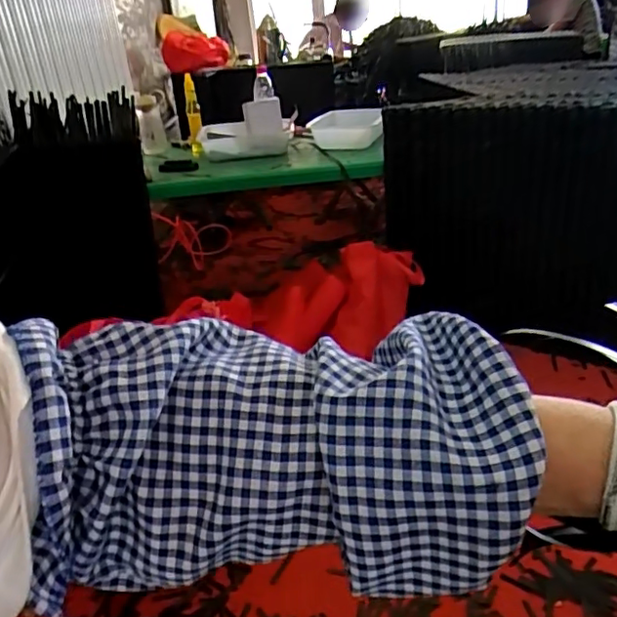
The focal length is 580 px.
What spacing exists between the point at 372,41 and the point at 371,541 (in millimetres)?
2693

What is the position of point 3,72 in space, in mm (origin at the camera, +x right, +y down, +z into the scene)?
(-747, -577, 1415)

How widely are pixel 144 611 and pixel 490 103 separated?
48.15 inches

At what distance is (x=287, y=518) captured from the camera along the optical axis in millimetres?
250

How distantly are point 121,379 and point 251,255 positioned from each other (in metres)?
2.080

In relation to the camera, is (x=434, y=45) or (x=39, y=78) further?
(x=434, y=45)

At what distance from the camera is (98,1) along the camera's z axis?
6.797ft

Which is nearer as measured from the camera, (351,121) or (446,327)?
(446,327)

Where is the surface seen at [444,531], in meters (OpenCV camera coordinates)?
(0.054, 0.089, 0.230)

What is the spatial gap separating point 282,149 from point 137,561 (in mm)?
1484

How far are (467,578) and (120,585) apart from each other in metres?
0.160

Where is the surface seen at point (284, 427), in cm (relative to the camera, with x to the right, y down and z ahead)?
(-1.0, 5.1, 25.0)

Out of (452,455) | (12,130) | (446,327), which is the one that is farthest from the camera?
(12,130)

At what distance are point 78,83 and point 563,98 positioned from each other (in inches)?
59.80

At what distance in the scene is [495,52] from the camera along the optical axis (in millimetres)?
1903

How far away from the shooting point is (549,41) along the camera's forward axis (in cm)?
183.5

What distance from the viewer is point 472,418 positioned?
24.0cm

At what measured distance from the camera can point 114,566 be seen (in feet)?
0.879

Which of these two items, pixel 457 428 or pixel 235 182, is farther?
pixel 235 182

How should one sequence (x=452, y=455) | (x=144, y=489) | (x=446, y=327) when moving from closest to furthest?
(x=452, y=455) < (x=144, y=489) < (x=446, y=327)

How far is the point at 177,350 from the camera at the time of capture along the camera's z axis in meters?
0.256

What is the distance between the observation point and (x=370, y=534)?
0.768 ft

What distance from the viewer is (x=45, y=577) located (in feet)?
0.768
